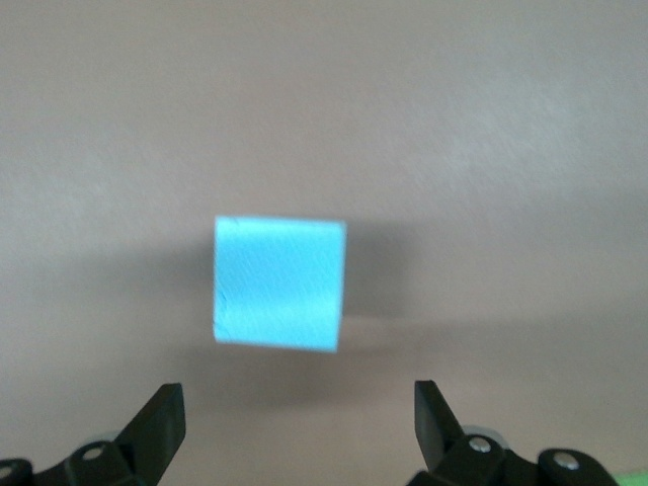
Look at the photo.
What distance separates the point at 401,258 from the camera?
23.3 cm.
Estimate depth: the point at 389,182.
22.9 cm.
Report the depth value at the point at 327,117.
22.9 cm.
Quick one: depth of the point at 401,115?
22.5 cm.
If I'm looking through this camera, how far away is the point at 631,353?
22.6 cm.
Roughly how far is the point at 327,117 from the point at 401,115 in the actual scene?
4.3 cm.
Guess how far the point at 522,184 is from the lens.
22.2 cm.
